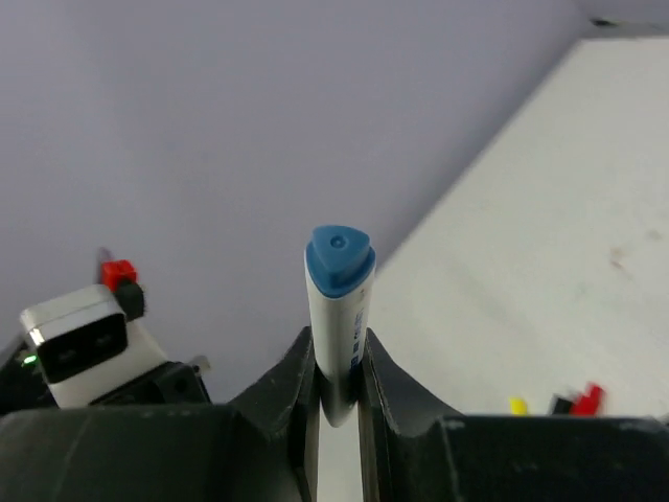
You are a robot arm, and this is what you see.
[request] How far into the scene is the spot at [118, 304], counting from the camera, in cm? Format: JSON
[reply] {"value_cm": 22.3}
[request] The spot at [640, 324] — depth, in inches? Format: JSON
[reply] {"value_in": 12.5}
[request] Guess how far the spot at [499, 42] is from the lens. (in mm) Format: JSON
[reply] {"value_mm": 587}
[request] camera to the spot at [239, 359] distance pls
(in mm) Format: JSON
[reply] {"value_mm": 755}
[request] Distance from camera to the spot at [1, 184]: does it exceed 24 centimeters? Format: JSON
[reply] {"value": true}
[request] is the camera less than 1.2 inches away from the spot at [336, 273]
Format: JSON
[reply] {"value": false}
